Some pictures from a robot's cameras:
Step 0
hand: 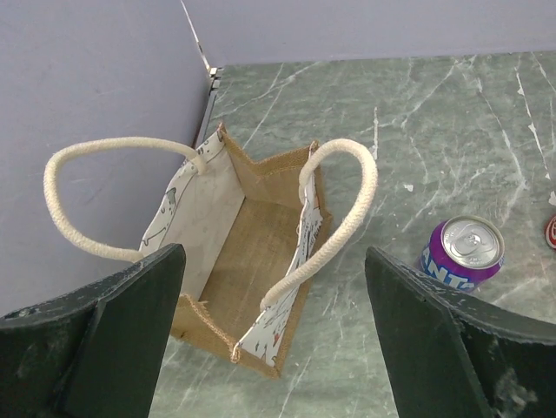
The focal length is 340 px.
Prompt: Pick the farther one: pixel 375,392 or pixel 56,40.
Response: Pixel 375,392 is farther.

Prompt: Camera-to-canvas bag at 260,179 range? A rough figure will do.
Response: About 0.37 m from the camera.

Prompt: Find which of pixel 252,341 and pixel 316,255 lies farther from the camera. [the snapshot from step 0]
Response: Pixel 252,341.

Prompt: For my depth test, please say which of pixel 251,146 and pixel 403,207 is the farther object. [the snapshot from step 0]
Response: That's pixel 251,146.

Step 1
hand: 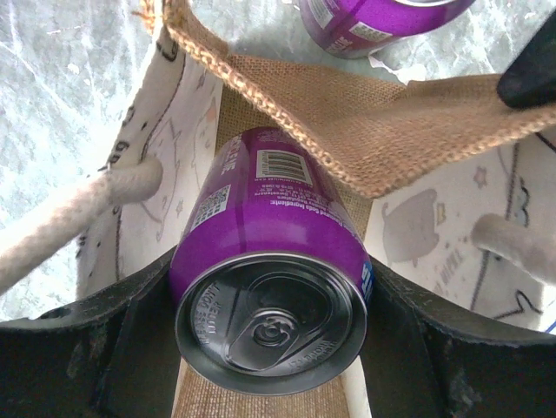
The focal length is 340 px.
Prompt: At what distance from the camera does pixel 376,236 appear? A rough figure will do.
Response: Approximately 0.23 m.

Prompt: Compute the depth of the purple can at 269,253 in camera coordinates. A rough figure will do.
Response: Somewhere near 0.08 m.

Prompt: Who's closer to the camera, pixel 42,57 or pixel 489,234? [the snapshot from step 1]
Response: Pixel 489,234 is closest.

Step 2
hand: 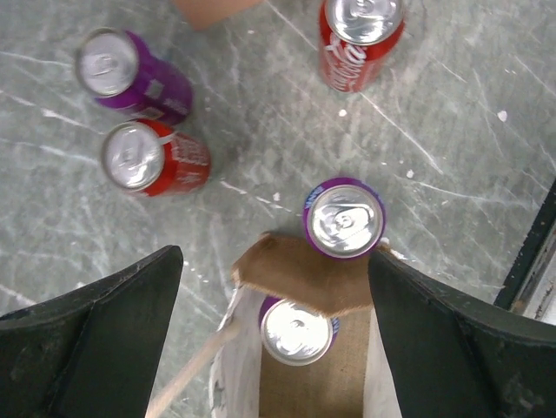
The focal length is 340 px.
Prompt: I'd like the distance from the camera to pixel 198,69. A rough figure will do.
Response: Roughly 0.37 m.

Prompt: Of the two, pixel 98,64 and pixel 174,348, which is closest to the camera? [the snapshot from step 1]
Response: The closer one is pixel 174,348.

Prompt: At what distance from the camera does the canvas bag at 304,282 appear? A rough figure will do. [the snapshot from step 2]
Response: About 0.26 m.

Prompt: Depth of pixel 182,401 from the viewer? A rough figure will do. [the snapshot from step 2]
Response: 0.40 m, roughly.

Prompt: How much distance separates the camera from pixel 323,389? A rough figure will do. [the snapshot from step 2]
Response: That's 0.38 m.

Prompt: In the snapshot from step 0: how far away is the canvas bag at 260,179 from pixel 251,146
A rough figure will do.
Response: Around 0.20 m, point to point.

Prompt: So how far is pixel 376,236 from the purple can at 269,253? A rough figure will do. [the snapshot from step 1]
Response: Approximately 0.16 m.

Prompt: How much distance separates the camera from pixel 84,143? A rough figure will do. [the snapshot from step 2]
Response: I'd estimate 0.39 m.

